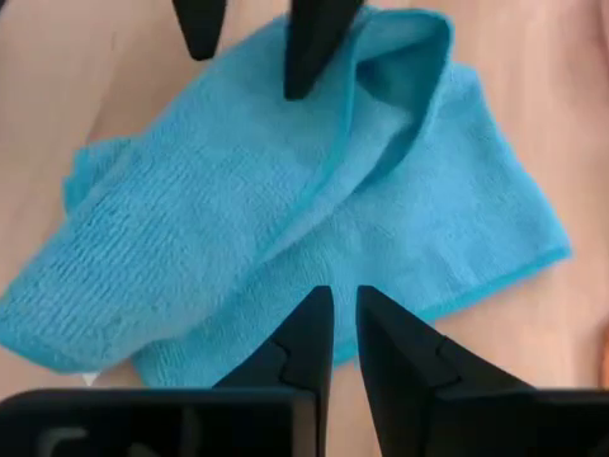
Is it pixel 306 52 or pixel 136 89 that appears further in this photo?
pixel 136 89

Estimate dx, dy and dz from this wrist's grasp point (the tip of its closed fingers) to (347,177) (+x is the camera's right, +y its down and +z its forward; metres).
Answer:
(0.003, -0.037, 0.039)

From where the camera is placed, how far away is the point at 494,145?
203 mm

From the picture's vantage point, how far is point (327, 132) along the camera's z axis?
142mm

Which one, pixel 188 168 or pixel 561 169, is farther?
pixel 561 169

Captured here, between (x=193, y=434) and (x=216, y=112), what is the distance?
0.12 m

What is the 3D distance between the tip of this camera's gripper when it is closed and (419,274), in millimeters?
76

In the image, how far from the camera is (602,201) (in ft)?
0.73

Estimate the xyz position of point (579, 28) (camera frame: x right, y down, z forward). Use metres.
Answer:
(0.183, -0.133, 0.270)

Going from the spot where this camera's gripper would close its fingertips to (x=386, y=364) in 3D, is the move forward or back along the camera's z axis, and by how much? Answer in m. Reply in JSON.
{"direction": "back", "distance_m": 0.028}

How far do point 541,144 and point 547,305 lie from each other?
9.2 centimetres

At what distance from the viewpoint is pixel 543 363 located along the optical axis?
181mm

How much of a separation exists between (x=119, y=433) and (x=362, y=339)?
0.07 m

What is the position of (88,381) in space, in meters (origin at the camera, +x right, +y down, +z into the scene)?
(-0.076, 0.054, 0.146)

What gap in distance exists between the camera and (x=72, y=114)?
180 millimetres

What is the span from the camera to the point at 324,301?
95 mm

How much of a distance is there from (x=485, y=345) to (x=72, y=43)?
231 mm

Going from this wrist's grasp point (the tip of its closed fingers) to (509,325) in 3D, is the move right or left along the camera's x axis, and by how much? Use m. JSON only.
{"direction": "right", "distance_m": 0.080}

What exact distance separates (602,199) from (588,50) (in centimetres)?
11.1

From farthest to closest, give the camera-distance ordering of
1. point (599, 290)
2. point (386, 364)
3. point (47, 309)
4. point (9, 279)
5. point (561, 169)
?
point (561, 169), point (599, 290), point (9, 279), point (47, 309), point (386, 364)

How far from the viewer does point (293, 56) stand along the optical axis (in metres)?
0.14

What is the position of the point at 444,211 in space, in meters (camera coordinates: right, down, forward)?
(0.064, -0.008, 0.186)

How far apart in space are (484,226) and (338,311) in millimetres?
81

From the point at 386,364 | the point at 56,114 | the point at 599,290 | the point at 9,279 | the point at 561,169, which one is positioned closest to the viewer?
the point at 386,364

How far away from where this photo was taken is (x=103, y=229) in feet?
0.36

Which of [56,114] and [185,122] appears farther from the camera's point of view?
[56,114]

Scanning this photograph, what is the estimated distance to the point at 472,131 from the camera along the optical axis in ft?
0.67
